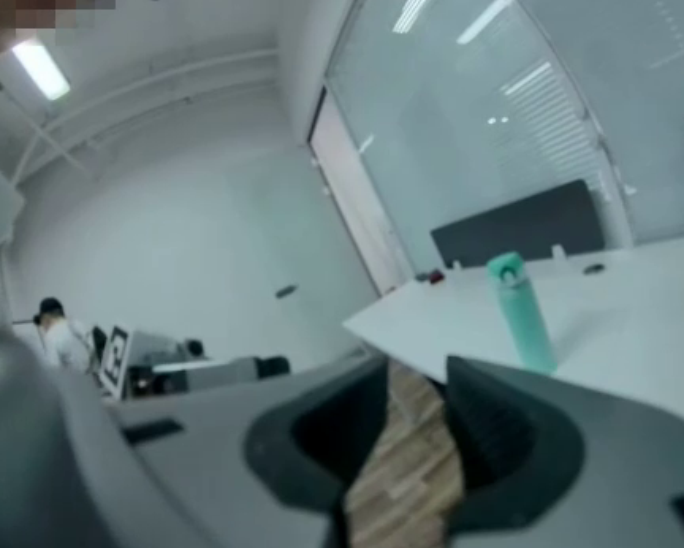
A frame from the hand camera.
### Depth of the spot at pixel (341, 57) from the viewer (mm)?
Around 1226 mm

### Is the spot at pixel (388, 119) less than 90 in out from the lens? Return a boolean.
True

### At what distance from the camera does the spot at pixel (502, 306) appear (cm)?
Around 32.0 cm

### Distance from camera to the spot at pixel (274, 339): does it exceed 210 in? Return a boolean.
False

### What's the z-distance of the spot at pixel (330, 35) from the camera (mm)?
Around 1201 mm

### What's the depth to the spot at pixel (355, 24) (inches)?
Around 37.7 in

